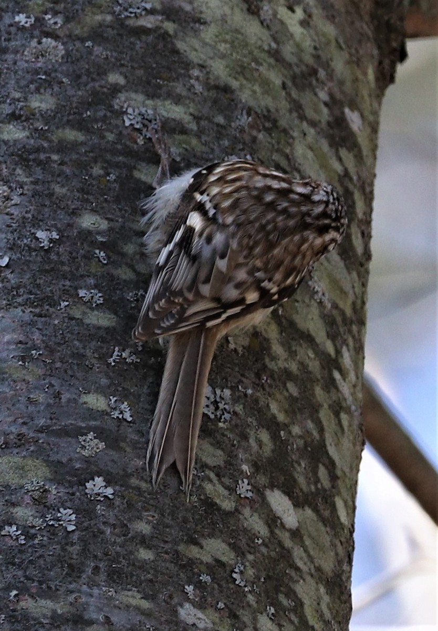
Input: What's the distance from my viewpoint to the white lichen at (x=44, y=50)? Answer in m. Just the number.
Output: 0.43
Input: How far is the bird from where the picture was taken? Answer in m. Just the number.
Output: 0.44
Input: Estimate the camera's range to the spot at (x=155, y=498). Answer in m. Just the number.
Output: 0.37
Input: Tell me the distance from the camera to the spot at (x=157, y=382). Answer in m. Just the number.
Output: 0.39
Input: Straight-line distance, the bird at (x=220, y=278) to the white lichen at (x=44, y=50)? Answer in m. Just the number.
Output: 0.09
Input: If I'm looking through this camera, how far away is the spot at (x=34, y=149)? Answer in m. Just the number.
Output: 0.41
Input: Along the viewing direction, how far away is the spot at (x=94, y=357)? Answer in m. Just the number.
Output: 0.38
